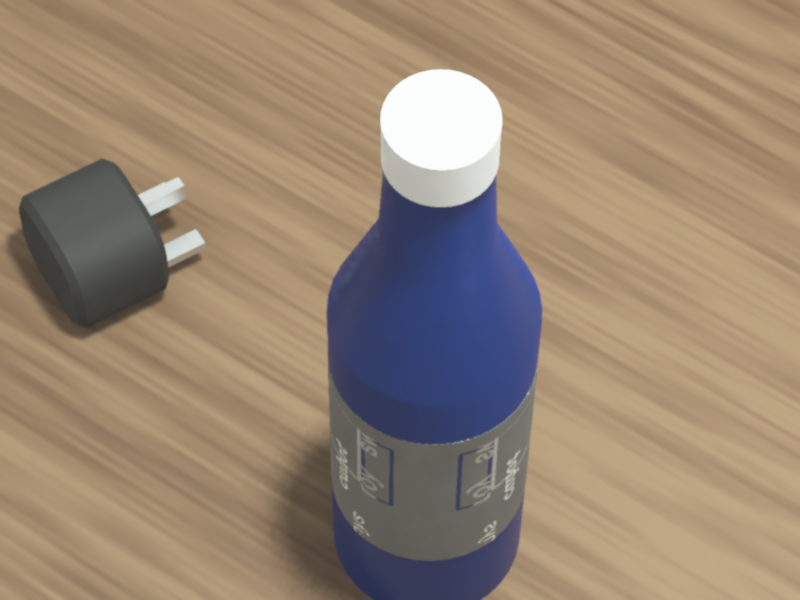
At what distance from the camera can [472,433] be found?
75.9 centimetres

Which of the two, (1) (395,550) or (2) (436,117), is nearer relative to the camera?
(2) (436,117)

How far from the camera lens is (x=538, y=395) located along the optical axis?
90.0 centimetres

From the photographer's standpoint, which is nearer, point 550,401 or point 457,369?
point 457,369

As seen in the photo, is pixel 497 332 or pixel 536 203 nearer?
pixel 497 332

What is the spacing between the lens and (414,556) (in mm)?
823

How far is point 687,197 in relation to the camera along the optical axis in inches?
37.04

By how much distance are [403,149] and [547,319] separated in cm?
25.2

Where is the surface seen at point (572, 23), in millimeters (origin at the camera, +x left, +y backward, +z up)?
(-62, -979, 99)

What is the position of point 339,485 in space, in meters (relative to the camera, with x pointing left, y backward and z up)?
(0.018, -0.820, -0.056)

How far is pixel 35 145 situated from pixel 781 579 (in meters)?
0.299

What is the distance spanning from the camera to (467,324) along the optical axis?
72.5 centimetres

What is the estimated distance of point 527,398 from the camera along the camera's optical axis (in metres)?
0.771

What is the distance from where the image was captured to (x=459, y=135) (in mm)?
674

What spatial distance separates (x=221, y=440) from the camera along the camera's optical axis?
89.1 centimetres

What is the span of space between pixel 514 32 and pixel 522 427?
0.235m
